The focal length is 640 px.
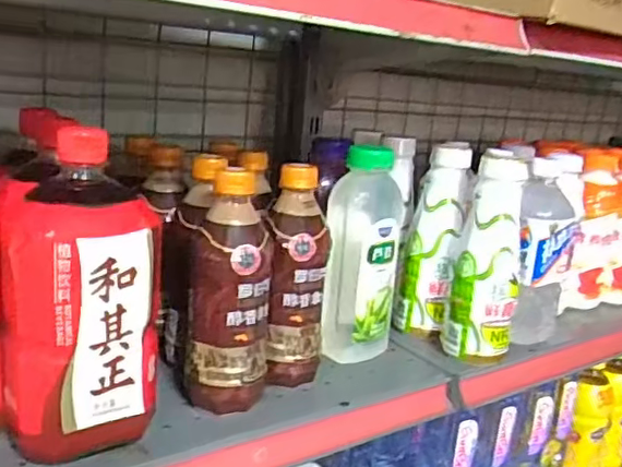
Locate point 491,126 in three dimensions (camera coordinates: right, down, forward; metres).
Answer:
(0.274, -0.163, 0.965)

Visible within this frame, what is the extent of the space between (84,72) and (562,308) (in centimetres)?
62.1

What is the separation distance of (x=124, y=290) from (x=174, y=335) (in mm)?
146

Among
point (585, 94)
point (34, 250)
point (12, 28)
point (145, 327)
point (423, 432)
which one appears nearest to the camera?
point (34, 250)

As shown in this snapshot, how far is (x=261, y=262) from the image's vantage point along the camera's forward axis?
46.7 centimetres

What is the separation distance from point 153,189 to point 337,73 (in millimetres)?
256

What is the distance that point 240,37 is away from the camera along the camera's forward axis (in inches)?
27.30

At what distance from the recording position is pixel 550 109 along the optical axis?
1.02 meters

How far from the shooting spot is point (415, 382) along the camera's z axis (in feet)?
1.92

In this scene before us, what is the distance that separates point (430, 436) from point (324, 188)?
1.051 feet

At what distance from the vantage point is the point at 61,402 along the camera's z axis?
1.315ft

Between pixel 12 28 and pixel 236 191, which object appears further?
pixel 12 28

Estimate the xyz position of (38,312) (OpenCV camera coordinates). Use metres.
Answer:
(-0.165, 0.048, 0.386)

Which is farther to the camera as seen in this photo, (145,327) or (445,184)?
(445,184)

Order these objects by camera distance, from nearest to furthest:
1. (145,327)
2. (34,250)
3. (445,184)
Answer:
1. (34,250)
2. (145,327)
3. (445,184)

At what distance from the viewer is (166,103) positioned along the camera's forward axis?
66.6 cm

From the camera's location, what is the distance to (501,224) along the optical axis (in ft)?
1.94

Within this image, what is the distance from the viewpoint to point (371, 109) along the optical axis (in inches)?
32.50

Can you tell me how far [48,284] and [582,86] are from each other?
912 mm

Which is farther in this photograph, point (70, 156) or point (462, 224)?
point (462, 224)

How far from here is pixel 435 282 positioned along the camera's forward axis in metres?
0.65

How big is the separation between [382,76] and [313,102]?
0.376 feet

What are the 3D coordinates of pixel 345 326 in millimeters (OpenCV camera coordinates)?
(32, 86, 586)
